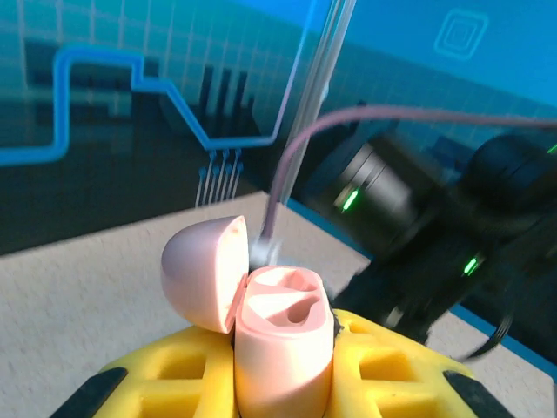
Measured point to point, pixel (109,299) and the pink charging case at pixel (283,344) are 47 cm apart.
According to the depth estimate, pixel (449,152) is 68 cm from the camera.
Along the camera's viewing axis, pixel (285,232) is 76 cm out.
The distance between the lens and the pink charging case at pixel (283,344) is 6 cm.
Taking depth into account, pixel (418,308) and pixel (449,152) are 56 cm apart.
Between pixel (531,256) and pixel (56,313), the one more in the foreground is pixel (531,256).
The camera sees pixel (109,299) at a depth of 46 cm.
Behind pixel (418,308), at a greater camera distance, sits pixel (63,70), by 21 cm.
